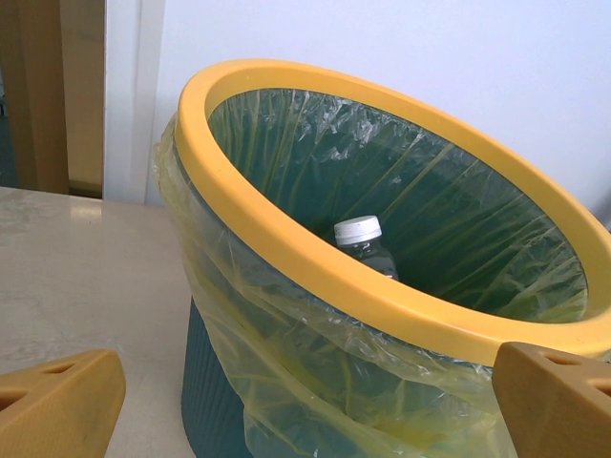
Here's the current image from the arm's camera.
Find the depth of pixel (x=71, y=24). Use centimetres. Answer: about 43.1 centimetres
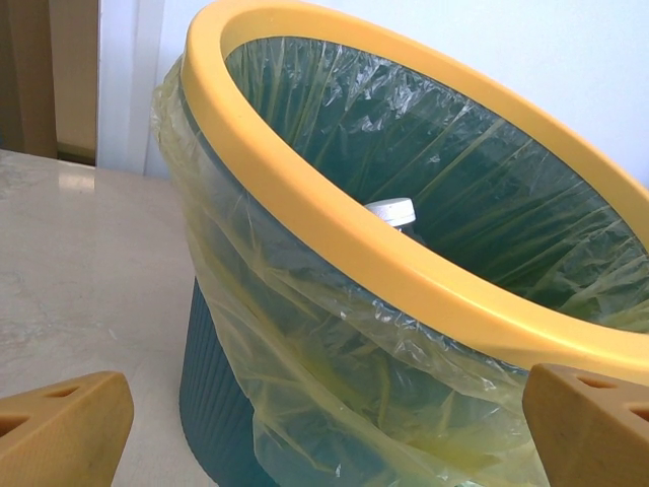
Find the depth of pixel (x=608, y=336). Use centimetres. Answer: about 10.9 centimetres
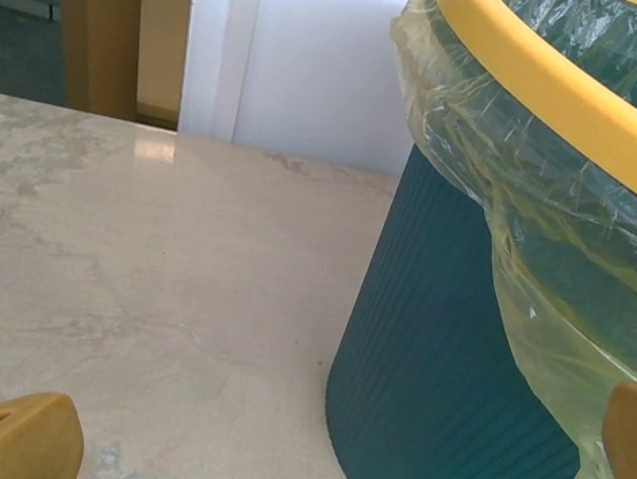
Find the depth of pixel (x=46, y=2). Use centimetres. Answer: about 212.3 centimetres
